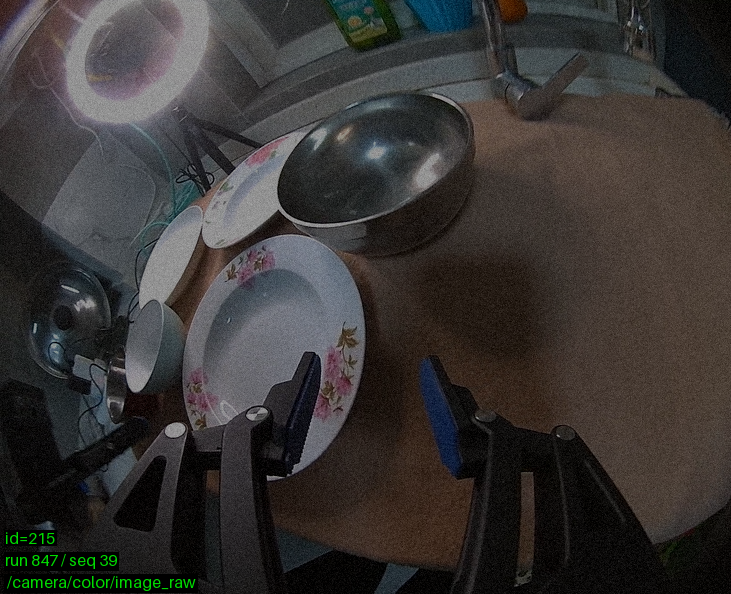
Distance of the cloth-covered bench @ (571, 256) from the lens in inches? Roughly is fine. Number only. 6
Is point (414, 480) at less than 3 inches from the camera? no
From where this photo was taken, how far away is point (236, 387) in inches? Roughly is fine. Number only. 9
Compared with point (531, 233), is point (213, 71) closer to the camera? no
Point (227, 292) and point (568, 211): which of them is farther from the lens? point (227, 292)
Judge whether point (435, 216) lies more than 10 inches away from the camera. no
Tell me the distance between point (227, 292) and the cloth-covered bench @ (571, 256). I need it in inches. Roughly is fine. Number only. 12
